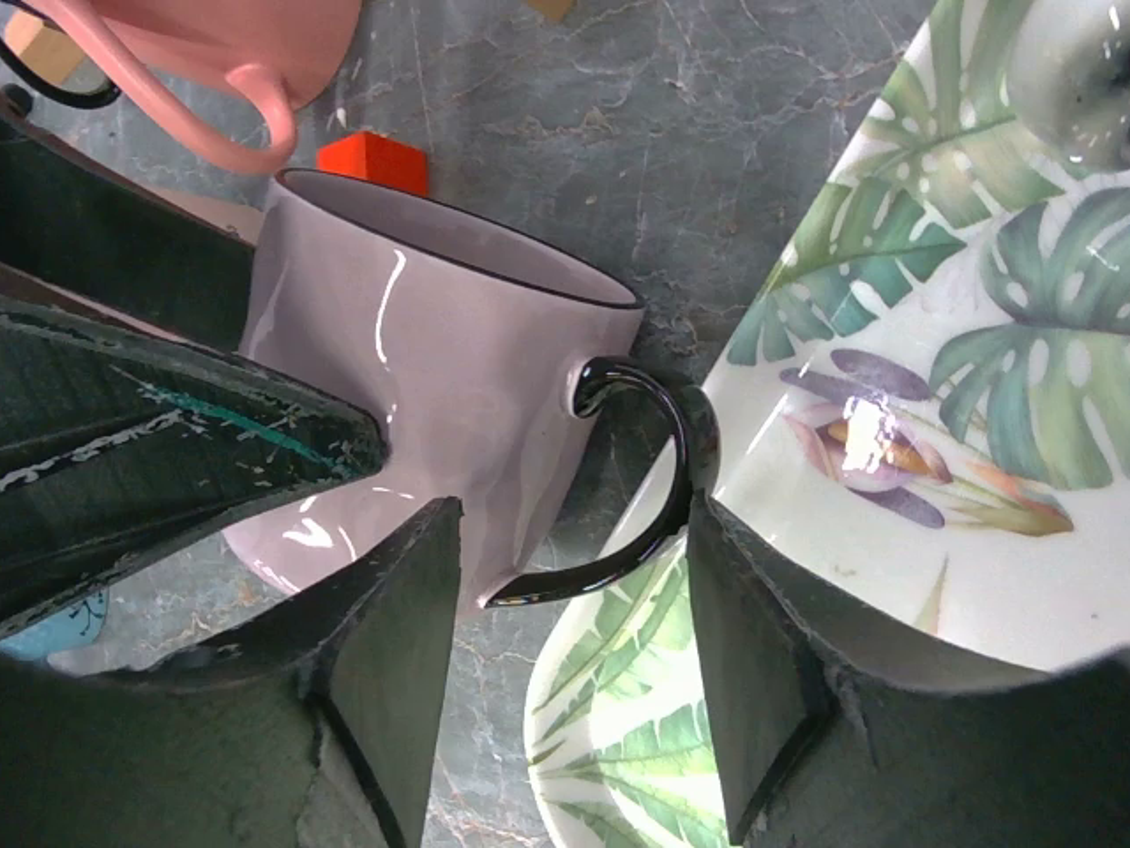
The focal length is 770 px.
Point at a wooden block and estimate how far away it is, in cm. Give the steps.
Location: (368, 158)
Edge pixels: (326, 146), (427, 172)
Apparent size = sqrt((427 - 326)^2 + (172 - 146)^2) = 104 px
Physical size ≈ 3.2 cm
Distance = focal length * physical size / apparent size = 770 * 3.2 / 104 = 23.7 cm
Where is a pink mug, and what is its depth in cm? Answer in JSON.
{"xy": [258, 48], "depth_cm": 25.9}
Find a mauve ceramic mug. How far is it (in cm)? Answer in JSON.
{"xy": [451, 325], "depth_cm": 14.2}
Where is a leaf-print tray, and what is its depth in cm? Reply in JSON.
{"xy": [1023, 371], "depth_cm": 14.7}
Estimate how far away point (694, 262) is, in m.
0.195
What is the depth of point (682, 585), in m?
0.194
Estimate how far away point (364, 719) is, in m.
0.080
